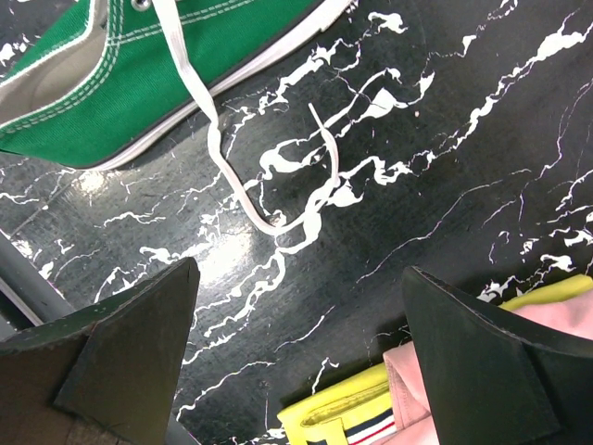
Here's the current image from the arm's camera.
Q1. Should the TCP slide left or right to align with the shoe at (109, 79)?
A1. left

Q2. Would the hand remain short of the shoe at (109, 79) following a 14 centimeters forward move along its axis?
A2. nope

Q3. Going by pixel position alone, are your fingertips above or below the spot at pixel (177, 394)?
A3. above

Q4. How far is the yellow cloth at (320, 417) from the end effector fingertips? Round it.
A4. 0.14 meters

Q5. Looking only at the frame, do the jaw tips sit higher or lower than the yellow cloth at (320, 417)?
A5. higher

